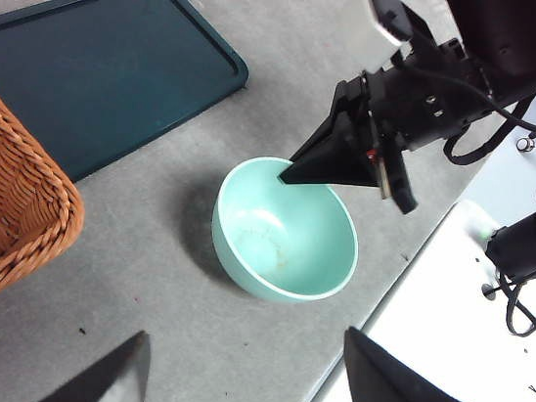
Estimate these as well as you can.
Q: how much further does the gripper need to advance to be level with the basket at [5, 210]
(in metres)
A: Approx. 0.190 metres.
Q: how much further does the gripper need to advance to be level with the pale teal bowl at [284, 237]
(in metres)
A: Approx. 0.268 metres.
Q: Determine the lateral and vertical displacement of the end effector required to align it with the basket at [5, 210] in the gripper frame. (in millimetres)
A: Left: 169 millimetres and down: 21 millimetres.
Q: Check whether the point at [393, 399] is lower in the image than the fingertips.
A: Yes.
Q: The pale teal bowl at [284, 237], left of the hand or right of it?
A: Right.
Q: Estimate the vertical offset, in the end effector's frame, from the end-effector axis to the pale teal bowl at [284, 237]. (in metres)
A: Down: 0.070 metres.
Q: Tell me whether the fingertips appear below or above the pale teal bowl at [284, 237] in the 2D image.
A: Below.
